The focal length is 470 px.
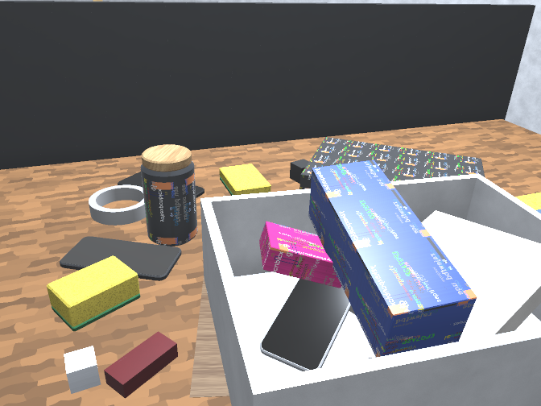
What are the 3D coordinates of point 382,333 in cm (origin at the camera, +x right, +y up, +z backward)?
(9.6, -11.2, -40.0)

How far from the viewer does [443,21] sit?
3.666ft

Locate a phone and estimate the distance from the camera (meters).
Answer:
[306,325], 0.521 meters

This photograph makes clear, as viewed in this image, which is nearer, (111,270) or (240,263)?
(111,270)

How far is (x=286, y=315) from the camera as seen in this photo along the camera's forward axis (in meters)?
0.53

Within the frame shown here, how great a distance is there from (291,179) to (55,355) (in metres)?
0.54

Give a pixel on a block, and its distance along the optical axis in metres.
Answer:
[141, 364], 0.474 metres

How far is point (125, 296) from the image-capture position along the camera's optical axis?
57.5cm

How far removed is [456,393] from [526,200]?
0.52 meters

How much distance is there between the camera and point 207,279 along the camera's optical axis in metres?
0.59

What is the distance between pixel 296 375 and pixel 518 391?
214 mm

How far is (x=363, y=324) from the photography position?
44.2 centimetres

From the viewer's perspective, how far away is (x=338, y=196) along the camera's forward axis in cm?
49.2

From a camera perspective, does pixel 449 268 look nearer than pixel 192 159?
Yes

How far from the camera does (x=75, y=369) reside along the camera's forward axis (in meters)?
0.46

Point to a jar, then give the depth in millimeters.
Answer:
[169, 194], 653 millimeters

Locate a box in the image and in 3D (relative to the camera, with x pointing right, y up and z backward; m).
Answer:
(296, 254), at (0.028, -0.056, -0.501)

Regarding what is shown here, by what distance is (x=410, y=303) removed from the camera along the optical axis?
38.1 cm

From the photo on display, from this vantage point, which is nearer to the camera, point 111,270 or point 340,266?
point 340,266

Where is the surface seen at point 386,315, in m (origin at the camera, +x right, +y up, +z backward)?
(0.096, -0.093, -0.386)

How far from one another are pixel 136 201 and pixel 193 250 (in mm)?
191
